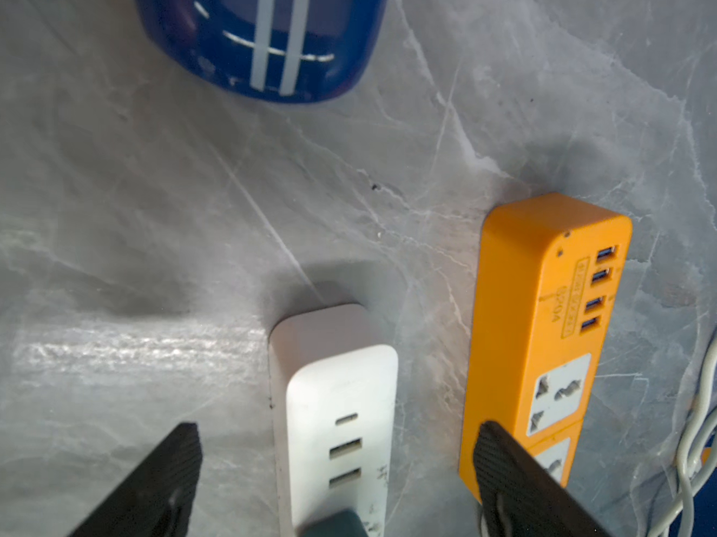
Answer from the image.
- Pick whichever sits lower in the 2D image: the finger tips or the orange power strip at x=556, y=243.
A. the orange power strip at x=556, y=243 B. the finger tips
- B
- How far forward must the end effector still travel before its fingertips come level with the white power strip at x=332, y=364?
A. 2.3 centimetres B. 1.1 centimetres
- A
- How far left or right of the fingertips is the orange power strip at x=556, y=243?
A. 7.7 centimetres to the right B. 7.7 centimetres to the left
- A
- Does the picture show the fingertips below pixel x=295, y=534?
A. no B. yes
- A
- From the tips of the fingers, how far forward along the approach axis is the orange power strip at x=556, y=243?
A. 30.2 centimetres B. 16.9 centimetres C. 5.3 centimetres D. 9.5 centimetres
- C
